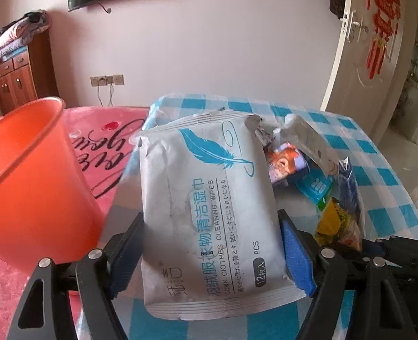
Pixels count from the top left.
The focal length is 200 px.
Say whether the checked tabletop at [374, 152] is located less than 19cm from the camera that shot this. no
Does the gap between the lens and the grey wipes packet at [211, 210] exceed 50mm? yes
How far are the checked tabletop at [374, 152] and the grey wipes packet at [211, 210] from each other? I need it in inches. Roughly 20.0in in a straight line.
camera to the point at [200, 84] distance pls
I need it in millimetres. The depth is 1405mm.
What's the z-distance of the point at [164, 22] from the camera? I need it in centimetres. 106.9cm, roughly.
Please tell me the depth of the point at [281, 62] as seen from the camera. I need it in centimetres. That's 122.0cm.
